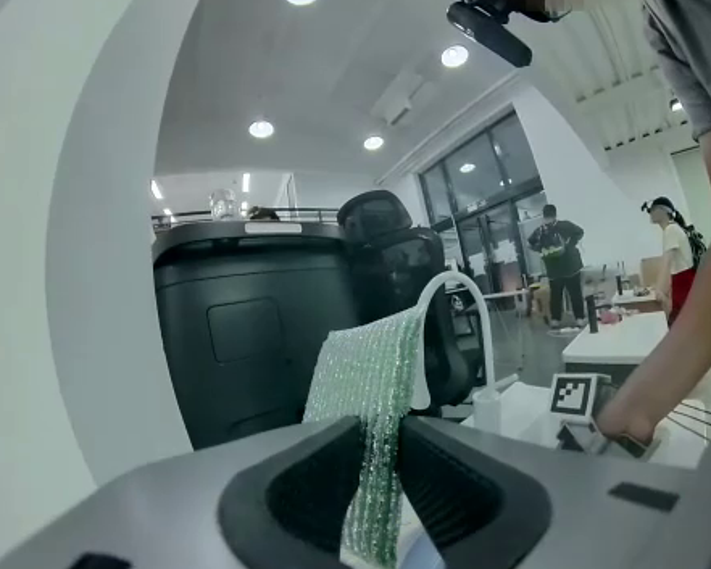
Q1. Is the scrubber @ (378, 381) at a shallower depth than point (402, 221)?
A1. Yep

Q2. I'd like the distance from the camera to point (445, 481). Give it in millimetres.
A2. 68

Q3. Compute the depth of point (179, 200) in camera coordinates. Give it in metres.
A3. 4.881

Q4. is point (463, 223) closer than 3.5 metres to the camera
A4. Nope

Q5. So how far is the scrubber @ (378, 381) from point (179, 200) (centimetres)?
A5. 655.6

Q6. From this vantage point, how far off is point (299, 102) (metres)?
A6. 4.210

